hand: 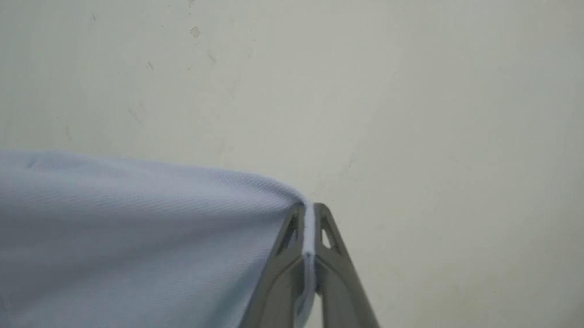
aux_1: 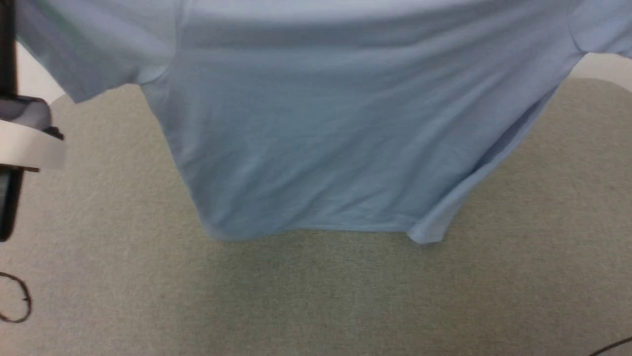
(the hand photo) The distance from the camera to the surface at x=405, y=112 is 49 cm.
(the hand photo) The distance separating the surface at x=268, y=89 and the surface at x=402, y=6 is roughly 26 cm.
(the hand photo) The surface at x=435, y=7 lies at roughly 45 cm from the camera.
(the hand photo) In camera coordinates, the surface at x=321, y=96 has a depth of 50 cm.
